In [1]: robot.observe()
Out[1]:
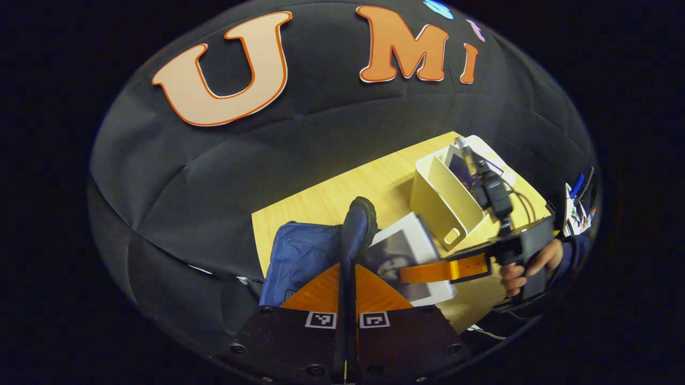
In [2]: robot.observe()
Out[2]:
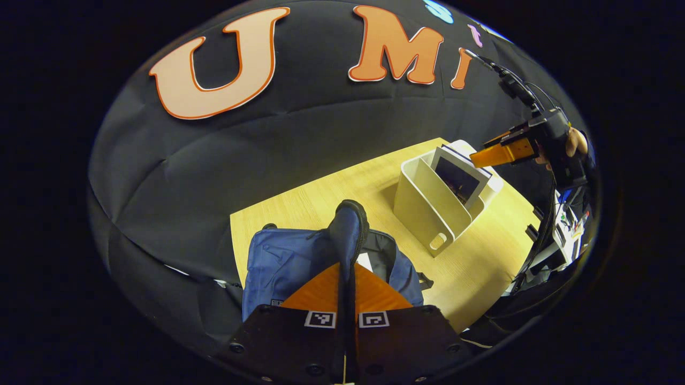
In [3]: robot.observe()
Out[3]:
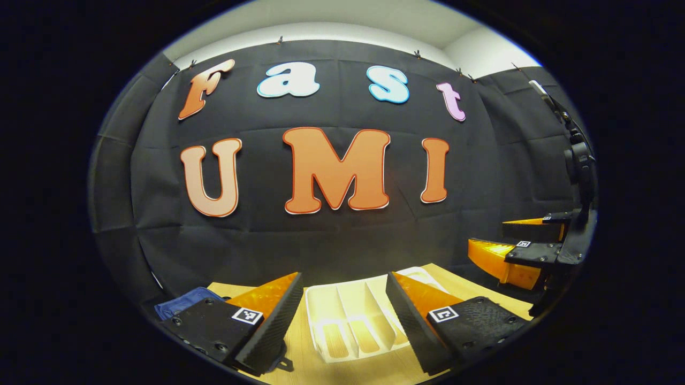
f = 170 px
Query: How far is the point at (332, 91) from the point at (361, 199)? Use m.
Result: About 0.487 meters
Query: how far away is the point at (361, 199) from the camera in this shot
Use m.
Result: About 0.621 meters
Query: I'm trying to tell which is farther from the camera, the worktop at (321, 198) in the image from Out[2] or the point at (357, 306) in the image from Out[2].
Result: The worktop at (321, 198) in the image from Out[2]
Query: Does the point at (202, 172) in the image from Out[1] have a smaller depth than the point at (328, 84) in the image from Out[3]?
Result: Yes
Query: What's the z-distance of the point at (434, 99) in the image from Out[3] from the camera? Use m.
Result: About 0.648 meters
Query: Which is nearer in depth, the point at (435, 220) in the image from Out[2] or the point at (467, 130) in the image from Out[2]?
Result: The point at (435, 220) in the image from Out[2]
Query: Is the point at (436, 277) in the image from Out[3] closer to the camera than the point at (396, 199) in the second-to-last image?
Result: No
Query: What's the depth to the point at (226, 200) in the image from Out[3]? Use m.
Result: About 0.527 meters
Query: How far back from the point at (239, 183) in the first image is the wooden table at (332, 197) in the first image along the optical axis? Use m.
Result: About 0.157 meters
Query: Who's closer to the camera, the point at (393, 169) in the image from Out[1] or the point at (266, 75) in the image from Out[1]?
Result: The point at (266, 75) in the image from Out[1]
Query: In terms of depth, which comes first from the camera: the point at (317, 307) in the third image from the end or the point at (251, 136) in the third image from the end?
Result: The point at (317, 307) in the third image from the end
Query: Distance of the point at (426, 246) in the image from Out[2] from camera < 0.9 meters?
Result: Yes
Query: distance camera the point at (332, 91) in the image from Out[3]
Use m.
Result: About 0.546 meters
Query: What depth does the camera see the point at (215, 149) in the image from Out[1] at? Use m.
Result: About 0.354 meters
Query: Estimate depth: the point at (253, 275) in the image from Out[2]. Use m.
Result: About 0.289 meters
